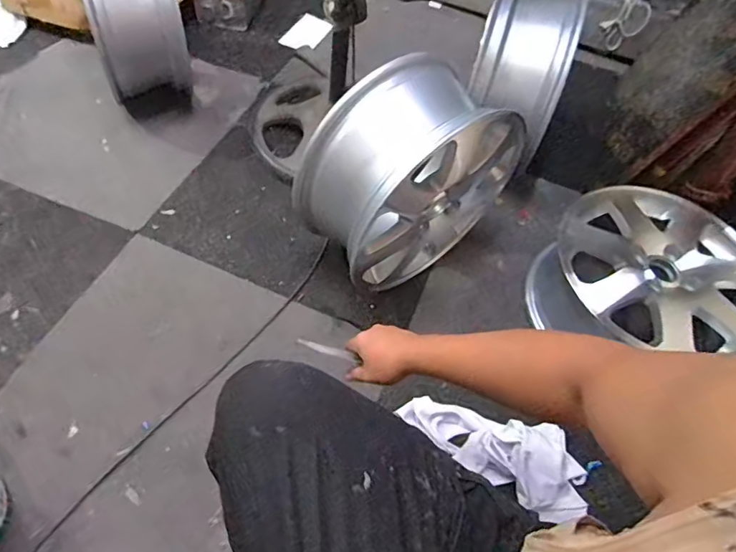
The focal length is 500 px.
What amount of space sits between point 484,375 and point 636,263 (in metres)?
0.576

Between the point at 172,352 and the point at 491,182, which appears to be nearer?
the point at 172,352

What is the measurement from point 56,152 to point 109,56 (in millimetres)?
261

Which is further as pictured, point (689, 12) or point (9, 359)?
point (689, 12)

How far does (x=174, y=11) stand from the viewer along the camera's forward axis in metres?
1.058

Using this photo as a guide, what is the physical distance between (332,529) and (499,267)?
81.4 centimetres

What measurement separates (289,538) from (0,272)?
93.1 cm

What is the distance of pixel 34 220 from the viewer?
106.6cm

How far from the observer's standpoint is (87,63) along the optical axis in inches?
53.26

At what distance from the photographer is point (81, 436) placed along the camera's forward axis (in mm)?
842

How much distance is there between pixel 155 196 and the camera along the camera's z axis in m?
1.108

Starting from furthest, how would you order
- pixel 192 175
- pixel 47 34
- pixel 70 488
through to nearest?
1. pixel 47 34
2. pixel 192 175
3. pixel 70 488

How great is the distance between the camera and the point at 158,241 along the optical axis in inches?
41.70

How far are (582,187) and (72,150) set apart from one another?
136.4 centimetres

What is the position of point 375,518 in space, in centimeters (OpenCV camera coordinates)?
(0.6, 19.6, 40.4)

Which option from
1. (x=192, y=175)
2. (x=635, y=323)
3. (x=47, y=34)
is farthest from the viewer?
(x=47, y=34)

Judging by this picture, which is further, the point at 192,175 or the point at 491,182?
the point at 192,175

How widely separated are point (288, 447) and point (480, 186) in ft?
2.441

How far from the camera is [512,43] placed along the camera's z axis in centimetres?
104.1

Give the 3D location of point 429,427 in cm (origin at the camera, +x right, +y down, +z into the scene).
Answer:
(10.9, 27.0, 89.3)

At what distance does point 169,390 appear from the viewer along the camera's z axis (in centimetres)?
87.3

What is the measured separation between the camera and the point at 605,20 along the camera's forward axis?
5.148ft

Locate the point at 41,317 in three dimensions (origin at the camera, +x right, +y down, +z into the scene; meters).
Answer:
(-0.620, 0.080, 0.939)
